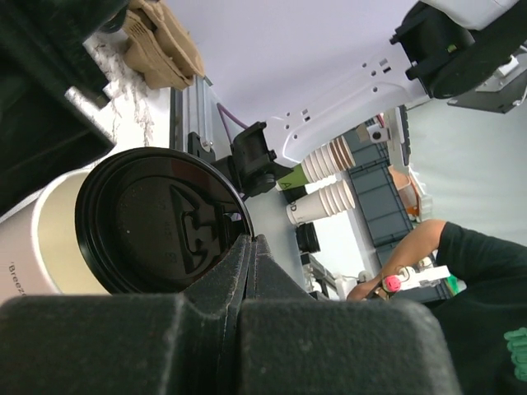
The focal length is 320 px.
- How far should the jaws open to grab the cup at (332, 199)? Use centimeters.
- Around 7.9 cm across.
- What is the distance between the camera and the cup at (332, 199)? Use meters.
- 0.878 m or so.
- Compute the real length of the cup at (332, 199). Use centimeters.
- Looks like 18.7 cm.
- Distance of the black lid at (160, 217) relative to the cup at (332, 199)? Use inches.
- Approximately 29.3 in.
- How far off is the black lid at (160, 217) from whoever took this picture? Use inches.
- It's roughly 6.8 in from the lens.
